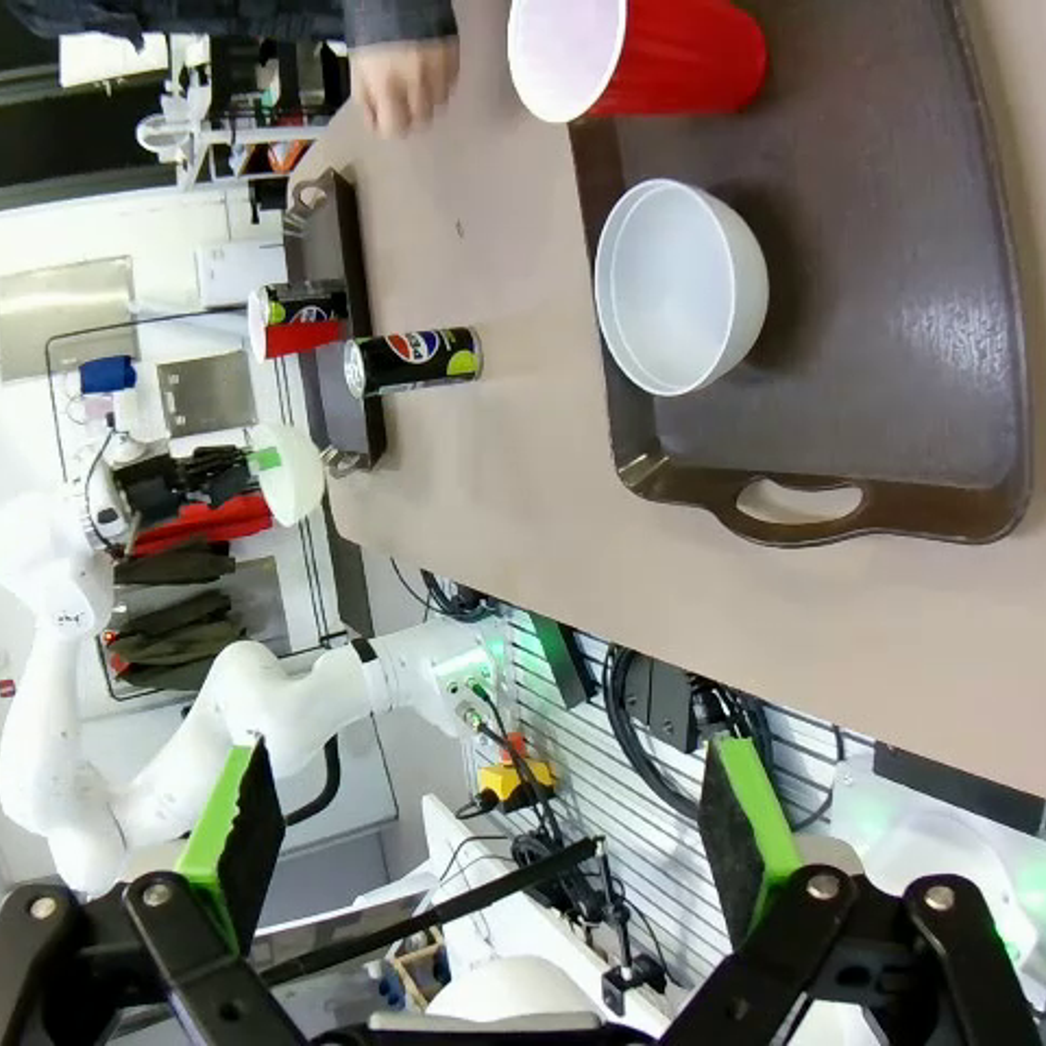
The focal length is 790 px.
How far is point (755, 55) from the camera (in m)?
0.334
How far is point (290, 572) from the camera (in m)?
4.781
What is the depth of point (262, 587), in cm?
472.3
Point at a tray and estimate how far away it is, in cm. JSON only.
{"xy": [877, 386], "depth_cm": 34.4}
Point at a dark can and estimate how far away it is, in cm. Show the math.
Pixel: (421, 358)
Endpoints: (345, 370), (480, 351)
Size in pixels = √((480 - 345)² + (370 - 351)²) = 136 px
True size ≈ 12.3 cm
Distance from the camera = focal length · true size / size in pixels = 790 · 12.3 / 136 = 71.4 cm
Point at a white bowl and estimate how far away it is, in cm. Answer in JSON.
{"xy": [678, 262], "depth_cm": 42.4}
